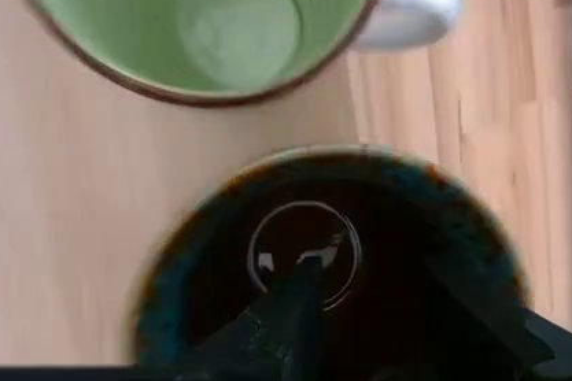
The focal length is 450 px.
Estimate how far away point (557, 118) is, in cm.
38.8
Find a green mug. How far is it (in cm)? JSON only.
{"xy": [210, 23], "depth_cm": 19.9}
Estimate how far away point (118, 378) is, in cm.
3.5
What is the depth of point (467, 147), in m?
0.378
